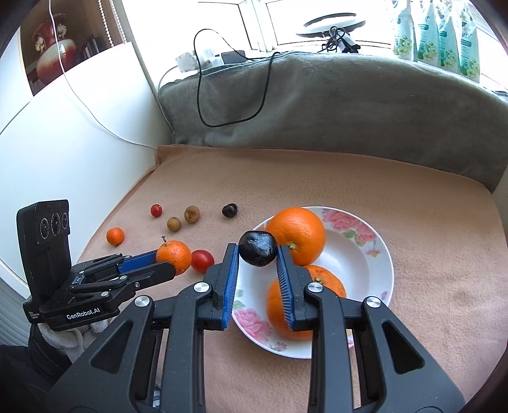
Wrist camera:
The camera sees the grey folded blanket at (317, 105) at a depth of 10.7 inches.
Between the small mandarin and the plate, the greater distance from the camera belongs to the small mandarin.
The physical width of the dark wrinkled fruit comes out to 0.9 inches.
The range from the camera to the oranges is 6.6 inches.
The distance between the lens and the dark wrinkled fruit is 4.5 inches.
